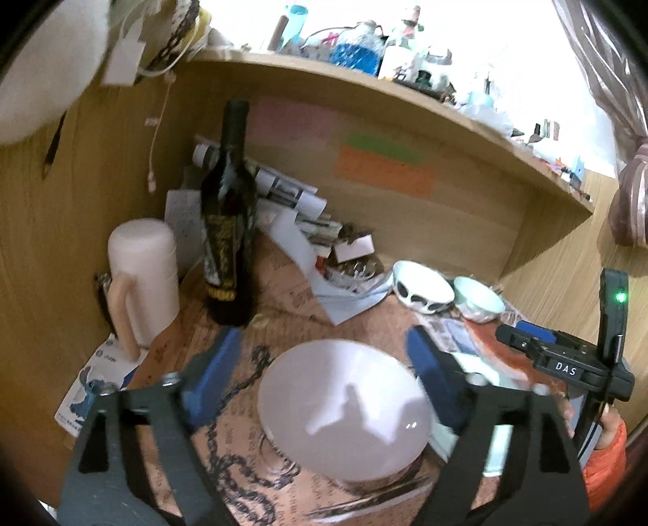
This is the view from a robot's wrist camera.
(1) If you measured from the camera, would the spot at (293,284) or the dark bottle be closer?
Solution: The dark bottle.
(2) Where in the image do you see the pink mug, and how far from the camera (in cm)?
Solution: (141,278), 19.5 cm
